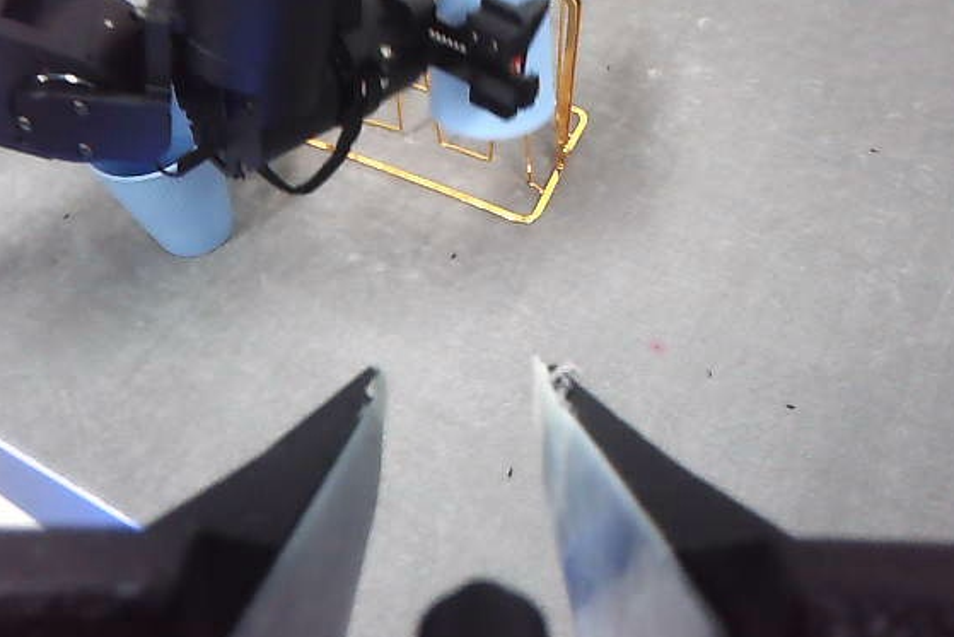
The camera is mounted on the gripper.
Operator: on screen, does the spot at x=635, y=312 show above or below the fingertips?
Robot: above
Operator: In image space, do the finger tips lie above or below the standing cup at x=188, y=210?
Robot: below
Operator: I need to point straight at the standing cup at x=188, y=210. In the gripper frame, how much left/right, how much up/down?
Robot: left 19.1 centimeters; down 9.9 centimeters
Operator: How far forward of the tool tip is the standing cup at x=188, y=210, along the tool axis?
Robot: about 38.5 centimeters
